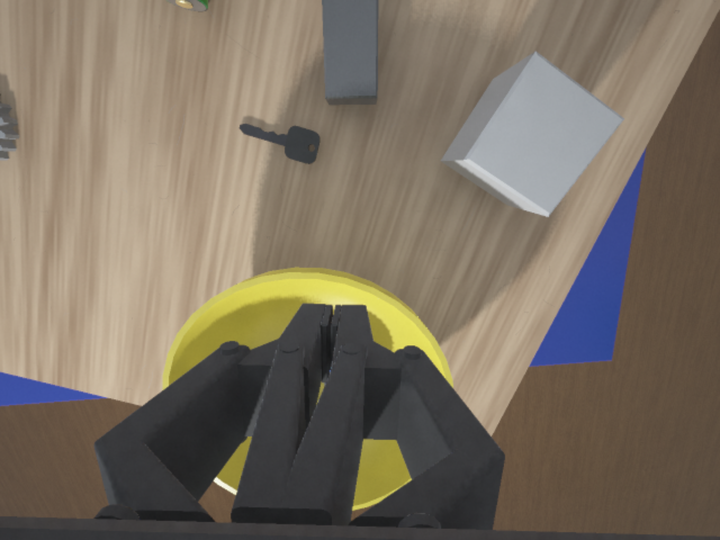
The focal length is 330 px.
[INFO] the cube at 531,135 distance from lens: 14 cm
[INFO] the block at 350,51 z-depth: 16 cm
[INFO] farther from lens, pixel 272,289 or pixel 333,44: pixel 272,289
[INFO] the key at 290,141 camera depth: 18 cm
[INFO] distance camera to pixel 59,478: 138 cm
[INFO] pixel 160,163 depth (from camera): 19 cm
